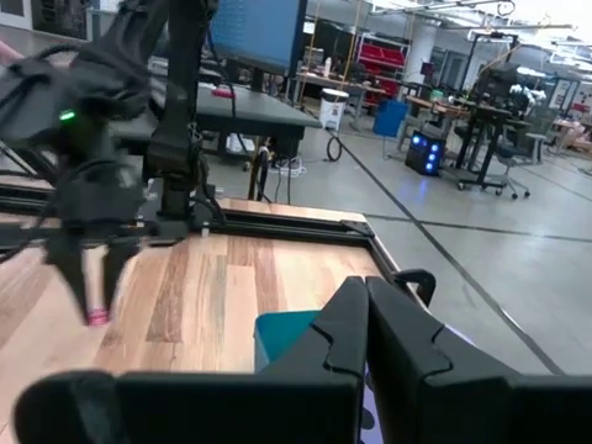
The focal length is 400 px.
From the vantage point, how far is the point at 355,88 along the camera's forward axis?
5387 mm

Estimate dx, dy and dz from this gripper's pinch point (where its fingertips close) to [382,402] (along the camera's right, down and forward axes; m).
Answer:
(-0.001, 0.019, -0.026)

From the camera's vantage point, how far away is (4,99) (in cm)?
34.2

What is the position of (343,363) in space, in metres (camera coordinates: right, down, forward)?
(0.007, 0.021, 0.060)

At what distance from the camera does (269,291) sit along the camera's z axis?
59.9cm

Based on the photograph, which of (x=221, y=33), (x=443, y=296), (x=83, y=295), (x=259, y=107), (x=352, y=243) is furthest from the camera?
(x=443, y=296)

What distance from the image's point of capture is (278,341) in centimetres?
45.3

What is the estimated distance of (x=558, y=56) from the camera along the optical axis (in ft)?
16.27

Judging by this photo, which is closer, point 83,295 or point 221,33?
point 83,295

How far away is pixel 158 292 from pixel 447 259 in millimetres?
2541

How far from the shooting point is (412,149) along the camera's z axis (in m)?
4.82

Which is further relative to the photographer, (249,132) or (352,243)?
(249,132)

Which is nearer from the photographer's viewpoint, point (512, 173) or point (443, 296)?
point (443, 296)

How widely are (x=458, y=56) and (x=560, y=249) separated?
311.1 cm

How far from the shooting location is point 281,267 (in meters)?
0.67

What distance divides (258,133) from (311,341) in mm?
1154

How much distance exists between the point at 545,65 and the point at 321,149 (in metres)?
3.22

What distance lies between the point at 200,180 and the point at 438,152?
172.04 inches

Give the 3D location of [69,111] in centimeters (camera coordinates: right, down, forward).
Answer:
(-19.6, -9.6, 36.2)

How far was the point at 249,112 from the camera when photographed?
3.817 feet

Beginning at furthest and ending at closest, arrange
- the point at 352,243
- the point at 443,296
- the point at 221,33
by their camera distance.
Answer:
the point at 443,296 > the point at 221,33 > the point at 352,243

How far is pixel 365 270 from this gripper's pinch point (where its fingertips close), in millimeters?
611

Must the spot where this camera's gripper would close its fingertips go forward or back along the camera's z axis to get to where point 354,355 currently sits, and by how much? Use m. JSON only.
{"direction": "back", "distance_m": 0.045}

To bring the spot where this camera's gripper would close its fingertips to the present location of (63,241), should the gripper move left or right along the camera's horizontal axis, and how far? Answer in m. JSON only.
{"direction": "left", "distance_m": 0.230}

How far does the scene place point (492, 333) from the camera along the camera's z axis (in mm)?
2038

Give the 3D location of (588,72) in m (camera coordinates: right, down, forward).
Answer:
(3.824, -1.959, 4.919)

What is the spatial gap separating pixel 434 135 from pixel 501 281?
2.51 meters
